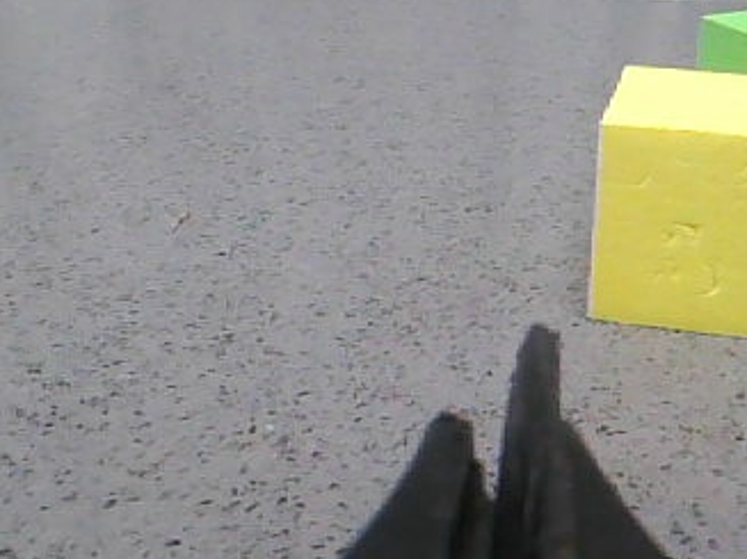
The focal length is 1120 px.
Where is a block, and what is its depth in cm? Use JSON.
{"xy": [707, 156], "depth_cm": 30.3}
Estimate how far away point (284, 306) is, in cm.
33.5
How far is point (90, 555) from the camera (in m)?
0.233
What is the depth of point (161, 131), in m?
0.480
